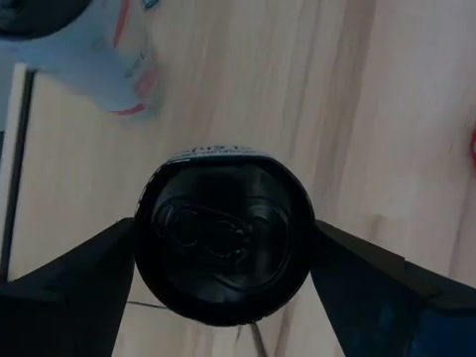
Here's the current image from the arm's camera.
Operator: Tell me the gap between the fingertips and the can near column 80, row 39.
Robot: 8.2 cm
